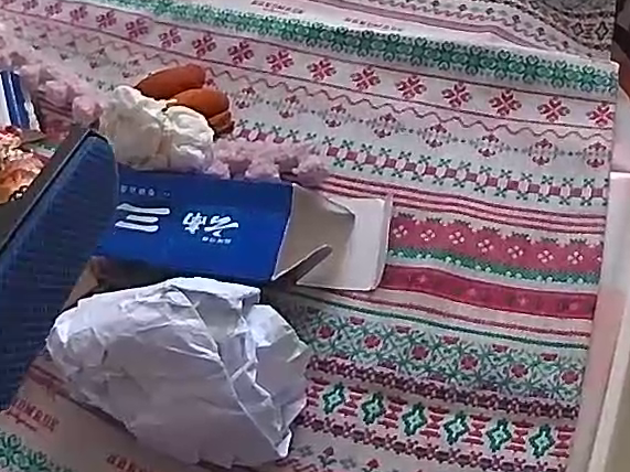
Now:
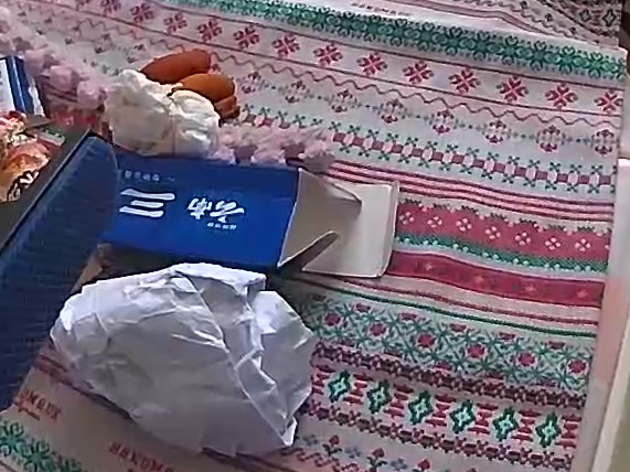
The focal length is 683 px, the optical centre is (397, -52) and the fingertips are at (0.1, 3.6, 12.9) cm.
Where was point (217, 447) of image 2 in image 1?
[213, 458]
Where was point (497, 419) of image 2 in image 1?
[490, 430]
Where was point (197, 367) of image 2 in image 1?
[192, 379]
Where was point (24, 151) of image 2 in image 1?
[20, 166]
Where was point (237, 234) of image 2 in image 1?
[232, 248]
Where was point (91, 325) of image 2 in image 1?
[87, 338]
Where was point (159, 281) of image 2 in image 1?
[154, 295]
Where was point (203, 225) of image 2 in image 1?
[198, 239]
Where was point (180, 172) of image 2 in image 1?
[174, 187]
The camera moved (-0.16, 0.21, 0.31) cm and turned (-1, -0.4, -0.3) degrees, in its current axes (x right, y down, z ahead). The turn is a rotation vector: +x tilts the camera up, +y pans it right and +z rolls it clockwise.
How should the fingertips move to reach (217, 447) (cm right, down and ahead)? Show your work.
In image 1: (213, 458)
Lens distortion: too large to triangulate
Depth by eye ≈ 21.0 cm
Right of the camera ≈ -7.1 cm
Down from the camera ≈ 19.8 cm
From the fingertips = (right, down, depth) - fingertips = (-7.1, 19.8, 21.0) - (0.1, 3.6, 12.9) = (-7.2, 16.2, 8.1) cm
Would closing now pinch that exact spot? no
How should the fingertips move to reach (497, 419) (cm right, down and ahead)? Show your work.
In image 1: (490, 430)
Lens distortion: too large to triangulate
Depth by eye ≈ 23.2 cm
Right of the camera ≈ 4.1 cm
Down from the camera ≈ 19.6 cm
From the fingertips = (right, down, depth) - fingertips = (4.1, 19.6, 23.2) - (0.1, 3.6, 12.9) = (4.0, 16.0, 10.3) cm
Would closing now pinch that exact spot? no
